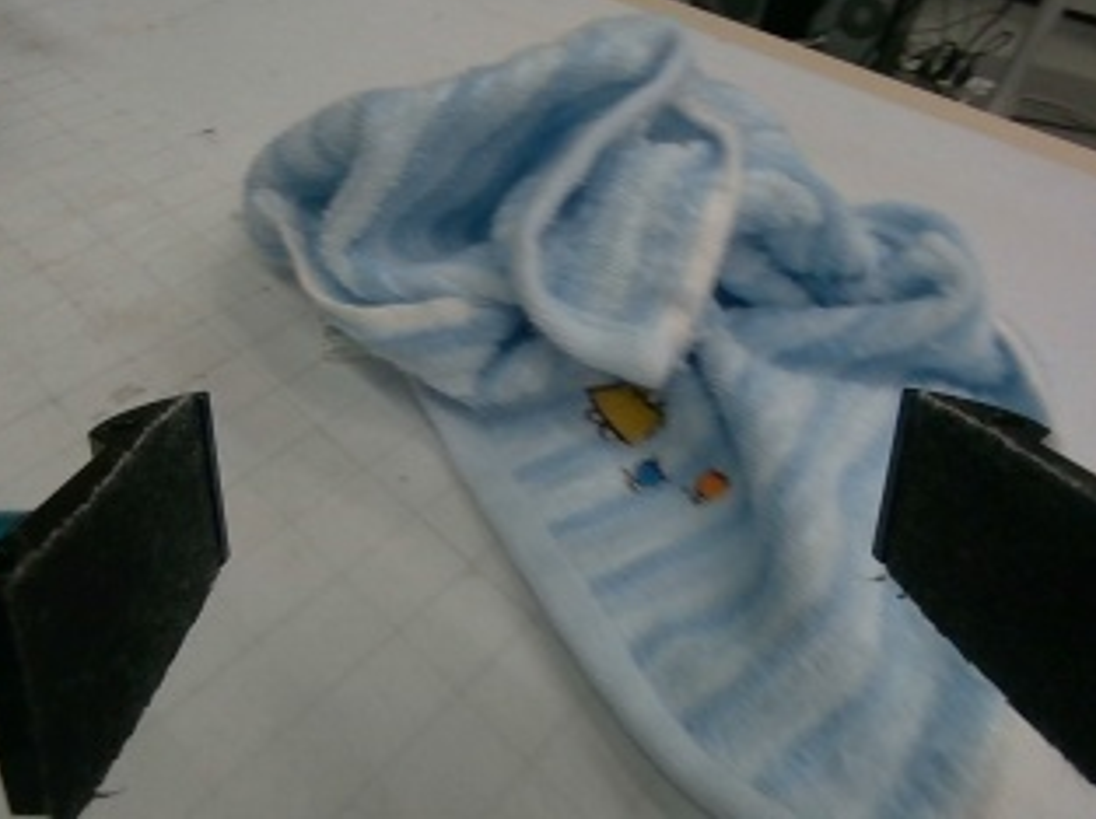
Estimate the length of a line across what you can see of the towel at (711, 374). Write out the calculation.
Physical size ≈ 18.2 cm
Opposite edges: (480, 71), (990, 739)
Size in the image = √((990 − 480)² + (739 − 71)²) = 840 px
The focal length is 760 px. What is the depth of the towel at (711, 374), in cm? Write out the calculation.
Distance = focal length × physical size ÷ size in the image = 760 × 18.2 ÷ 840 = 16.5 cm
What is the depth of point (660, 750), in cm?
15.2
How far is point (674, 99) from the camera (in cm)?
18.6
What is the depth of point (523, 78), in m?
0.18
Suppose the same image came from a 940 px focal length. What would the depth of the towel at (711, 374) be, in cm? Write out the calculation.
Distance = focal length × physical size ÷ size in the image = 940 × 18.2 ÷ 840 = 20.4 cm
